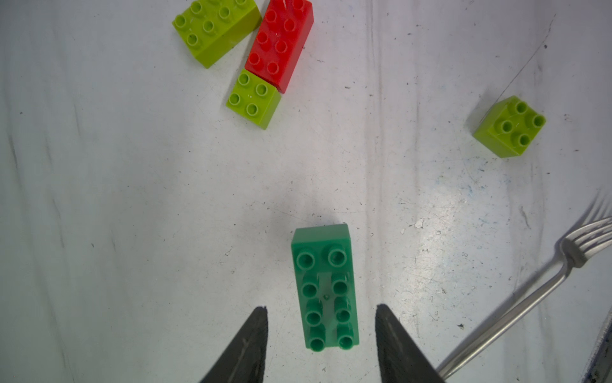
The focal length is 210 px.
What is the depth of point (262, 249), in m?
0.190
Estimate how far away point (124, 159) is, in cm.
18.7
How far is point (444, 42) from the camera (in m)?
0.174
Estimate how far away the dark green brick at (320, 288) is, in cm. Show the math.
Real size ≈ 3.1 cm
Edges: (297, 291), (353, 286)
Apparent size = √((353 − 297)² + (291 − 286)²) = 56 px
Depth = focal length × real size / apparent size = 210 × 3.1 / 56 = 11.6 cm
